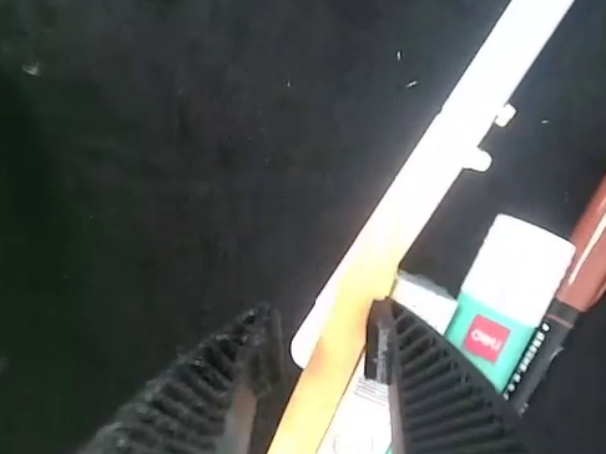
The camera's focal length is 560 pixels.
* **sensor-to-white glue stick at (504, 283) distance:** 131 millimeters.
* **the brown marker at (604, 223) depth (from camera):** 134 millimeters.
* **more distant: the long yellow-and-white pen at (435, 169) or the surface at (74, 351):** The surface at (74, 351).
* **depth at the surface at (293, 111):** 145 millimeters.
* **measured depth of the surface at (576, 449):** 144 millimeters.
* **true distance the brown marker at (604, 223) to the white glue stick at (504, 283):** 30 millimeters.
